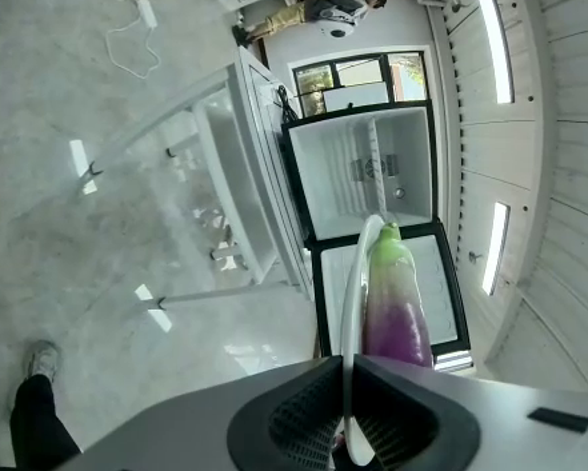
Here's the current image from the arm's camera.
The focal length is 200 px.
Find out if the spot at (508, 152) is farther than 0.7 meters from the camera
Answer in JSON.
=> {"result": true}
When you look at this picture and think about how far things are from the camera, which would you say is nearer, the spot at (482, 330) or the spot at (504, 104)? Answer in JSON.
=> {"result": "spot at (504, 104)"}
Find out if the spot at (356, 103) is farther than 1 meter from the camera
Answer in JSON.
=> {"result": true}
